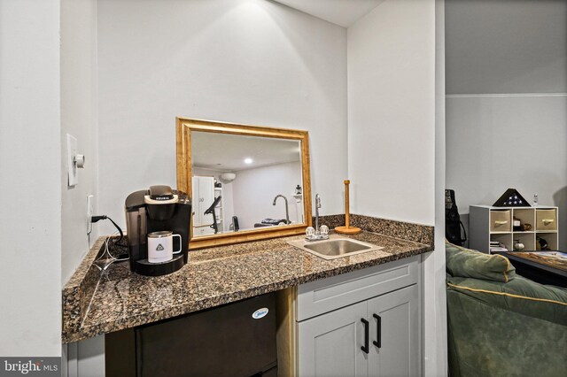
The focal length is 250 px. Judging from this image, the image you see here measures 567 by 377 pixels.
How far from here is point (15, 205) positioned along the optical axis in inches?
23.6

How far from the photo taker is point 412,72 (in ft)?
5.13

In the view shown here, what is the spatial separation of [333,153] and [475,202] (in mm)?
3302

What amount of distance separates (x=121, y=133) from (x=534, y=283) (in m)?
2.20

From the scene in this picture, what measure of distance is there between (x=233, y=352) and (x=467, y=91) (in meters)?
4.71

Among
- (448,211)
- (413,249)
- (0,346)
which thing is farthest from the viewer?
(448,211)

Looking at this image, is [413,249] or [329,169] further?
[329,169]

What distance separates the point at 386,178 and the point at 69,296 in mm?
1711

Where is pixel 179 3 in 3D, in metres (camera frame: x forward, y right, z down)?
(1.41, -0.58, -1.04)

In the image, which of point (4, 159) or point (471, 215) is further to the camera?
point (471, 215)

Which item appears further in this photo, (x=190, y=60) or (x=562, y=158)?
(x=562, y=158)

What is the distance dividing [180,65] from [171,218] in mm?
882

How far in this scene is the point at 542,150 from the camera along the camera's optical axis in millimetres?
3975

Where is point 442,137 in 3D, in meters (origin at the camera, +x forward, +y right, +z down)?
(1.47, 0.93, -0.30)

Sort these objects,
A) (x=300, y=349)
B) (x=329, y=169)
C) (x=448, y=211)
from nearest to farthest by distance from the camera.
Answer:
(x=300, y=349)
(x=329, y=169)
(x=448, y=211)

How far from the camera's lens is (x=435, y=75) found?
144 cm

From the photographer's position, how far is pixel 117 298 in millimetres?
810

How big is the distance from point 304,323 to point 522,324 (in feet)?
3.48

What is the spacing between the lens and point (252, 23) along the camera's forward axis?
1.65m

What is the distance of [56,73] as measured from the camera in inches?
25.0

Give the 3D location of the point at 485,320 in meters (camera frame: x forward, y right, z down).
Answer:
(1.26, 1.01, 0.66)

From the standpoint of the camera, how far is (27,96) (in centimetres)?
61

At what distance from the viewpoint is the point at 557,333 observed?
1150 mm
